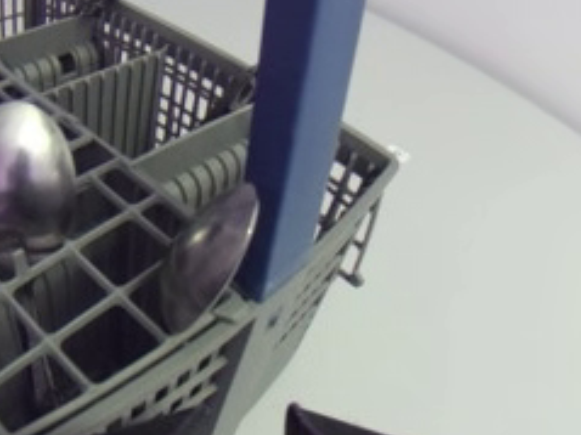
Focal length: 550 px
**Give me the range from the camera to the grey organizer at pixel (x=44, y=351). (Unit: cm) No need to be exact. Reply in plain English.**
The z-distance from the camera to the grey organizer at pixel (x=44, y=351) is 10cm.

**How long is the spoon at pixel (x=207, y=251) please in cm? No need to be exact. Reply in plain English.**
Measured along its longest side, the spoon at pixel (x=207, y=251) is about 3cm.

